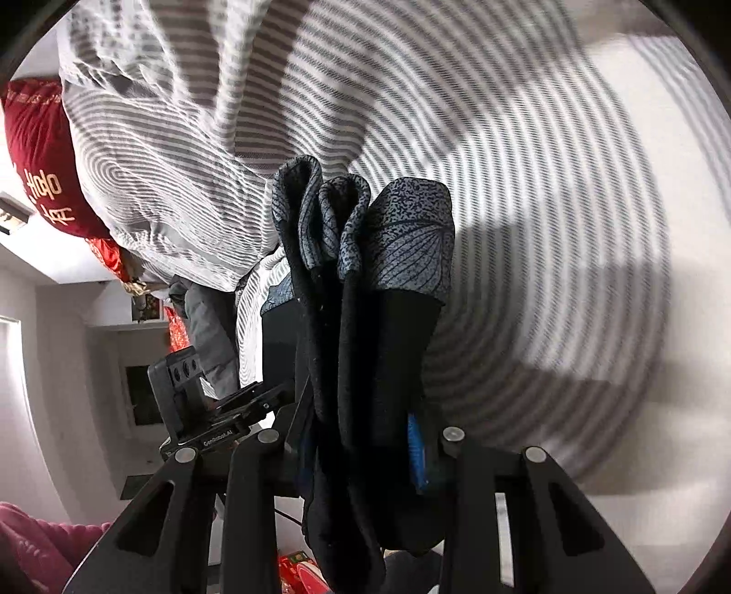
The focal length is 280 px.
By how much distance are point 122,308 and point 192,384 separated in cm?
346.3

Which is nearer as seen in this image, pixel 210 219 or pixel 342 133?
pixel 342 133

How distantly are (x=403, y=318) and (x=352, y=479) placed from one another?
0.204 ft

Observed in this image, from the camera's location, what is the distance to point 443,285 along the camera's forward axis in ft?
0.331

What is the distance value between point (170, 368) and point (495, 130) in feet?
1.263

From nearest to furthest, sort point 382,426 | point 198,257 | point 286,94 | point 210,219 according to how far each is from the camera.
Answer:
1. point 382,426
2. point 286,94
3. point 210,219
4. point 198,257

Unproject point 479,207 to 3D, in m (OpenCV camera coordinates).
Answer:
(0.099, -0.085, 0.203)

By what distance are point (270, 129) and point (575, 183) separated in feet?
0.958

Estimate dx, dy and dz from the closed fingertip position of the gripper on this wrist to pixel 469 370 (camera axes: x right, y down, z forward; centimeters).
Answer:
(8.5, 0.8, 7.4)

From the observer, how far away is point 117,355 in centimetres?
335.3

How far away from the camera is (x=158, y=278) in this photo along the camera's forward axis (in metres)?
1.083

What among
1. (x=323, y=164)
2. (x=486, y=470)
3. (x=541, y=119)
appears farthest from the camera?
(x=323, y=164)

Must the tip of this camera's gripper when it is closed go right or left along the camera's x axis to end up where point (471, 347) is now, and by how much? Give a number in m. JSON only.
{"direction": "right", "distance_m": 0.087}

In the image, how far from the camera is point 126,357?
3.461 meters

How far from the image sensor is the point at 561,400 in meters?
0.140

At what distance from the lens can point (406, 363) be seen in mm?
96

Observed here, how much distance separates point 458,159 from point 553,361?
18.8 cm

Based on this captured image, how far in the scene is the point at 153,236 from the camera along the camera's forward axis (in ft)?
1.962

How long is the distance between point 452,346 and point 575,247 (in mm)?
125

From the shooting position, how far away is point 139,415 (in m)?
3.675

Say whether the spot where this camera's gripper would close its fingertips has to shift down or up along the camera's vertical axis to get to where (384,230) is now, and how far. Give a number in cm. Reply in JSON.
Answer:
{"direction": "up", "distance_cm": 6.7}

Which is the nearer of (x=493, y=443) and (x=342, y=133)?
(x=493, y=443)

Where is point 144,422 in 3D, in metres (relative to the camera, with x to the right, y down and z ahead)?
(-3.843, 1.986, 3.724)

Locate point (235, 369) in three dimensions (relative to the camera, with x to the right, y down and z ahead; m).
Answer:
(-0.442, 0.209, 0.941)

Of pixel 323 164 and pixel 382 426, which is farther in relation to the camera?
pixel 323 164

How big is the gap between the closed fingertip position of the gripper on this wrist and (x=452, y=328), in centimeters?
12.1

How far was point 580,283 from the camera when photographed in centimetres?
13.4
